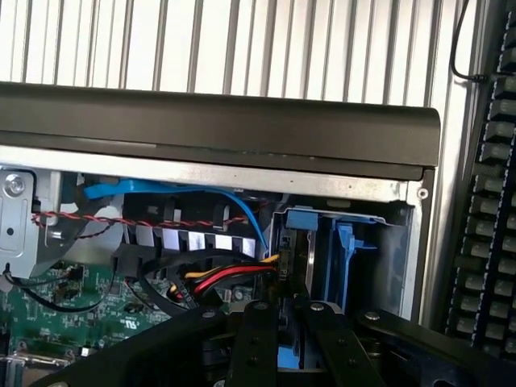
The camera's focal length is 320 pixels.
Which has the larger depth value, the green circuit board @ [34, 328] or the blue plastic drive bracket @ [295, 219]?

the green circuit board

